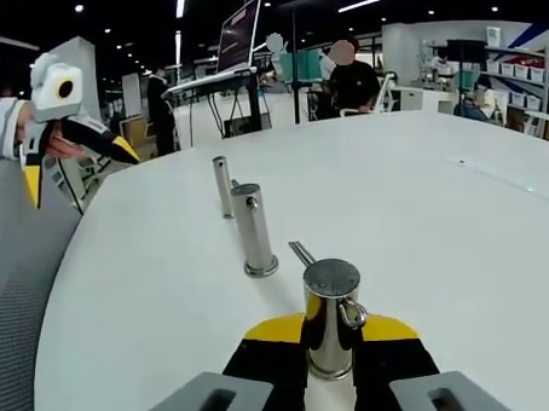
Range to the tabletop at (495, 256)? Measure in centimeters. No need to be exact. 15 cm
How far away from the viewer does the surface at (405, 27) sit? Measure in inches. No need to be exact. 169 in
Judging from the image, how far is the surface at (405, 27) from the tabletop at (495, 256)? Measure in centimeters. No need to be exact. 648 cm
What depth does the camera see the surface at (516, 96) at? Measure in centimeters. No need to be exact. 278 cm
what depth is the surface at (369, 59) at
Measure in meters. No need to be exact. 5.01 m
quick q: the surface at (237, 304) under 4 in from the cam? no
